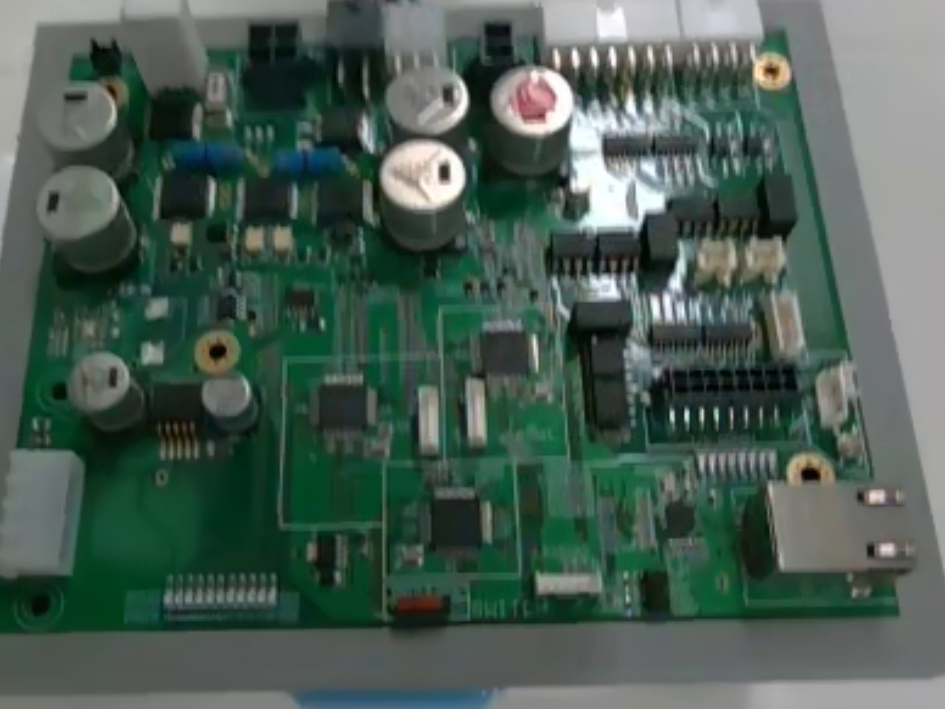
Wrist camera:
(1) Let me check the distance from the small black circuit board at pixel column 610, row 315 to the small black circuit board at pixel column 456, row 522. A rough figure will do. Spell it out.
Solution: fifty-two millimetres
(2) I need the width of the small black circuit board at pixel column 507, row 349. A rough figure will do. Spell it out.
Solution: ten millimetres
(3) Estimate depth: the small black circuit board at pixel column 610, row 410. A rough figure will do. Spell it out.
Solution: one hundred eighty-eight millimetres
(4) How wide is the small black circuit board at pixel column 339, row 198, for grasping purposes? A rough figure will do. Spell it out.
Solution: ten millimetres
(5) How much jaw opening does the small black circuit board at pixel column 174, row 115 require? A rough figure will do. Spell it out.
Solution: eleven millimetres
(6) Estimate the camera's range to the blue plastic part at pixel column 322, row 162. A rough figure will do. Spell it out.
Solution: two hundred twelve millimetres
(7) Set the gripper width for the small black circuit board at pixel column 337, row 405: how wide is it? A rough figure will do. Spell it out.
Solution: thirteen millimetres
